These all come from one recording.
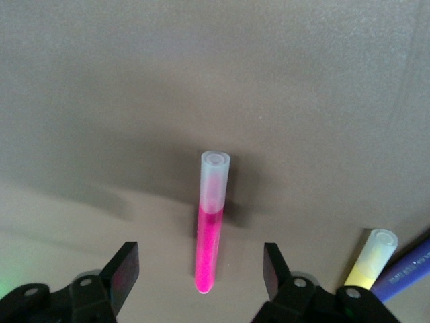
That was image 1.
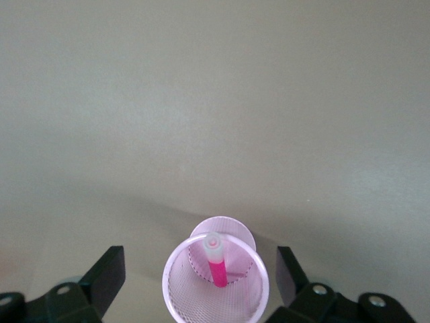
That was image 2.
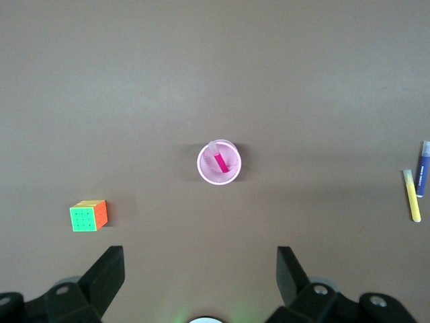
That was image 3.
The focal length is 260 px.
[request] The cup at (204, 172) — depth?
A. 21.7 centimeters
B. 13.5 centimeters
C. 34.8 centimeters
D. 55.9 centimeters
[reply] D
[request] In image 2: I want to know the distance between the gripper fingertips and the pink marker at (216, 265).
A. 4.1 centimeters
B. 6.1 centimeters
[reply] B
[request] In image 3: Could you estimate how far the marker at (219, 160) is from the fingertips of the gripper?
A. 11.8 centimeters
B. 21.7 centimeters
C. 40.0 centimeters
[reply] C
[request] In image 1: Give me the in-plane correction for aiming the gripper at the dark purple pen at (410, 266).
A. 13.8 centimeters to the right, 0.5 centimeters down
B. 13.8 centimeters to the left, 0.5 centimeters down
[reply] A
